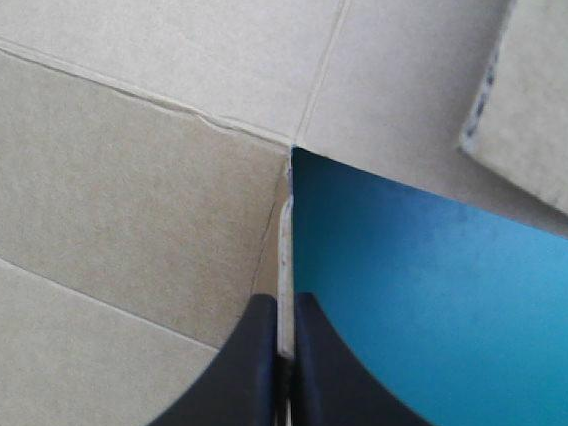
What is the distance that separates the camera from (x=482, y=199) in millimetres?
211

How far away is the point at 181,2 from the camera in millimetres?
214

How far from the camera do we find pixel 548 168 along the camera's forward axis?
201mm

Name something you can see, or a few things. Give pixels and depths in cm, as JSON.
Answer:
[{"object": "box", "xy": [105, 182], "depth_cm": 22.5}]

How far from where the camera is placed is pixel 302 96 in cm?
21.4

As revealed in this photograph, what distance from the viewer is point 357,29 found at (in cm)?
20.6

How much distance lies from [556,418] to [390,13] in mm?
189

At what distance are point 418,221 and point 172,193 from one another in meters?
0.109

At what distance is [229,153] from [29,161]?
9.5 centimetres

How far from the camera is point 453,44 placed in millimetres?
202

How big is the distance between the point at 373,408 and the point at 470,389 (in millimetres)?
175

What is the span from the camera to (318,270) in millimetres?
225

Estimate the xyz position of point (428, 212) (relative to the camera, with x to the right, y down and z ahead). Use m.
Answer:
(0.062, 0.000, 0.215)

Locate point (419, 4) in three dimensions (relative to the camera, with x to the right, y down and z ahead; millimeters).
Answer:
(55, -85, 201)

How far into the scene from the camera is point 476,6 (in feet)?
0.654
